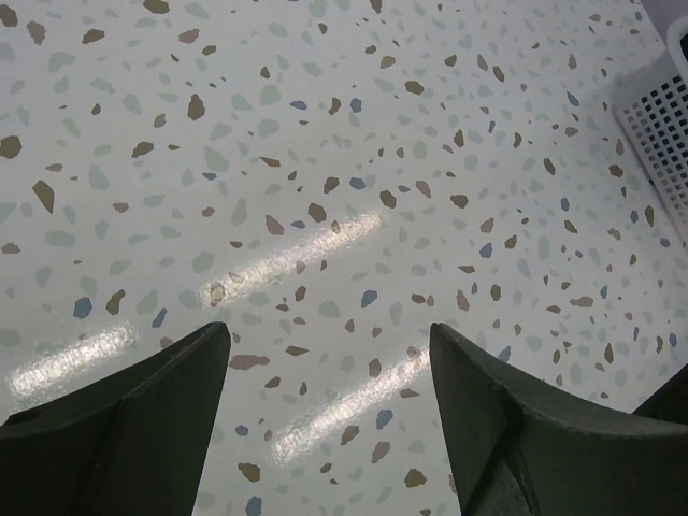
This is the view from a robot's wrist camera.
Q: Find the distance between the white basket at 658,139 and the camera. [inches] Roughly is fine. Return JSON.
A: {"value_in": 19}
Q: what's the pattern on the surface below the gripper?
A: It's a terrazzo-style pattern of brown, blue and grey-green flecks on a pale background.
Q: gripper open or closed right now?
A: Open
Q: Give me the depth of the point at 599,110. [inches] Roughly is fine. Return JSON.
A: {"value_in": 20}
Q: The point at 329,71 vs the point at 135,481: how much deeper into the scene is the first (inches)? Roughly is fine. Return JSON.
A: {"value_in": 13}
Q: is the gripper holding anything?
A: No, nothing between the fingers
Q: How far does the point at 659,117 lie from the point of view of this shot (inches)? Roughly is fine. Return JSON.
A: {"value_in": 18}
